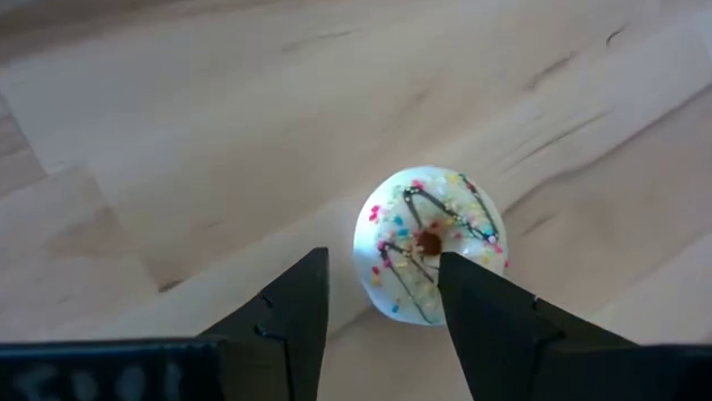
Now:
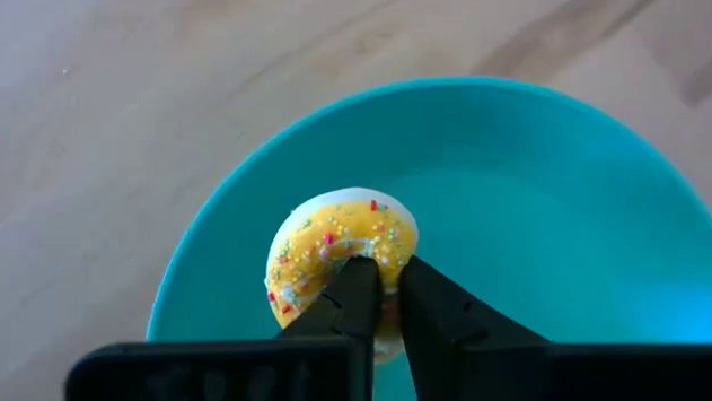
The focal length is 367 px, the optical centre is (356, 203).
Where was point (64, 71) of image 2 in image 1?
out of view
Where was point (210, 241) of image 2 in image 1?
out of view
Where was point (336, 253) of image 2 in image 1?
moved
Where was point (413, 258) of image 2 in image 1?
on the gripper
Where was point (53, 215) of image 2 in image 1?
out of view
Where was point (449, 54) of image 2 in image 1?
out of view
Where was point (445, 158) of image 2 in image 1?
out of view
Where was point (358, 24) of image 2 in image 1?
out of view
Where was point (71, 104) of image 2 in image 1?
out of view
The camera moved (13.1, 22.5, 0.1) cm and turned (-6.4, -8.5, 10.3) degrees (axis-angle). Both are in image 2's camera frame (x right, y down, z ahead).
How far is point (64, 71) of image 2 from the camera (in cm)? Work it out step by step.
Match in image 1: out of view, so can't triangulate
Estimated depth ≈ 14.3 cm
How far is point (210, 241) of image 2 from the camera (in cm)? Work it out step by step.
Match in image 1: out of view, so can't triangulate
Estimated depth ≈ 12.9 cm
